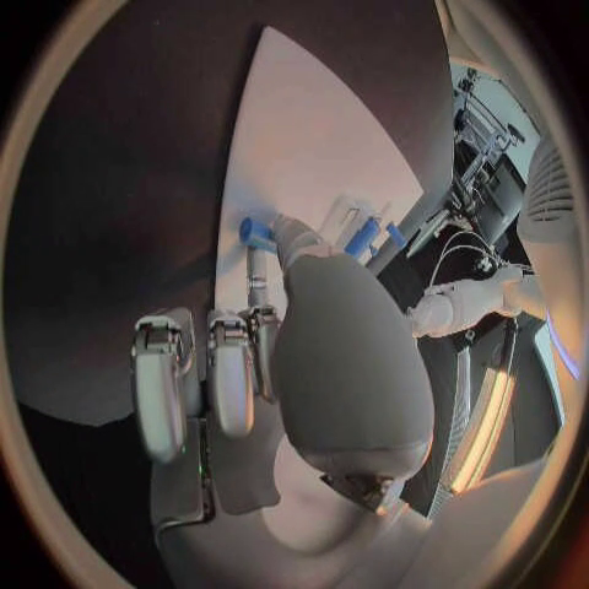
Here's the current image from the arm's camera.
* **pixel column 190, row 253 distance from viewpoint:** 10 centimeters
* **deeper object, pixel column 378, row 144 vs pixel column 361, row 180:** pixel column 361, row 180
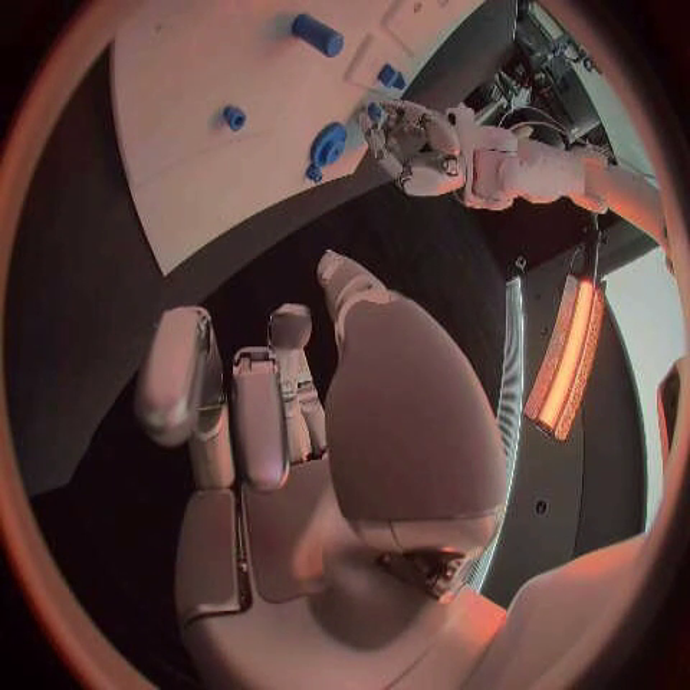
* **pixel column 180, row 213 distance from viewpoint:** 13 centimeters
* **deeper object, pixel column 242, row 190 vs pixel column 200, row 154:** pixel column 242, row 190
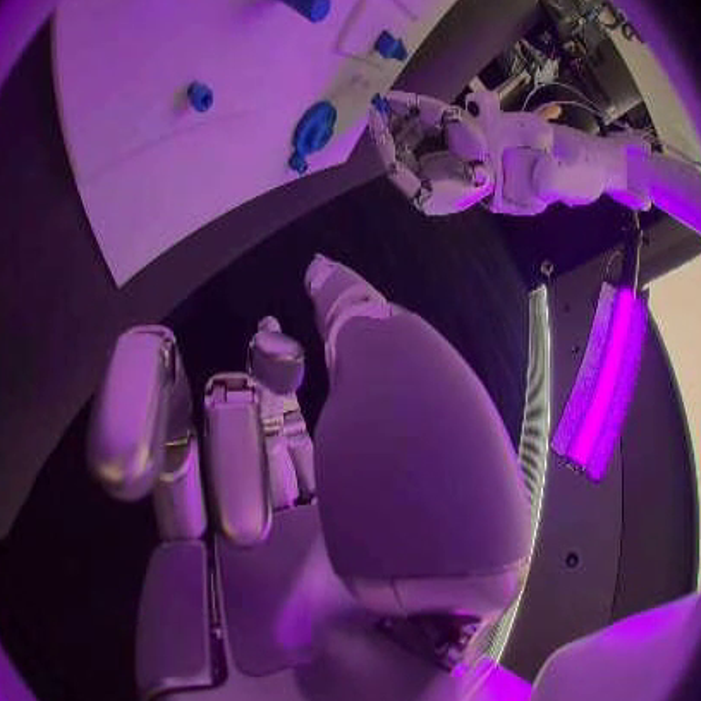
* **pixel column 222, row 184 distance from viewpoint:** 19 centimeters
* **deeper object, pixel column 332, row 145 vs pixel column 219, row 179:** pixel column 332, row 145
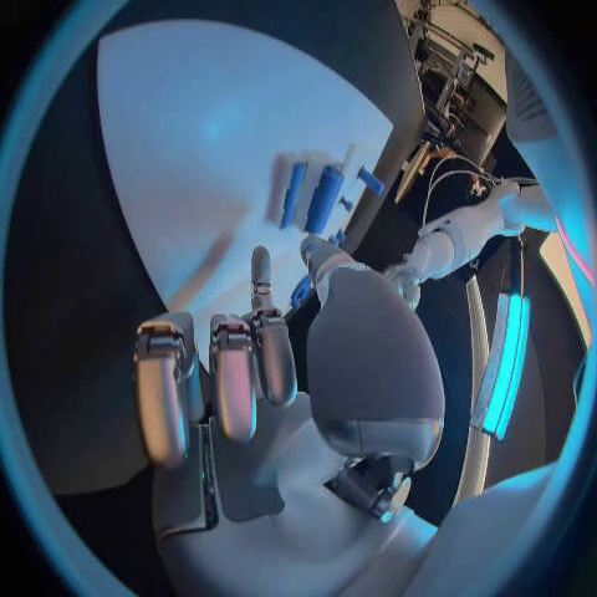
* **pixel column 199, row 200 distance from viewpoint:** 9 centimeters
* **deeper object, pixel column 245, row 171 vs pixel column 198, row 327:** pixel column 198, row 327
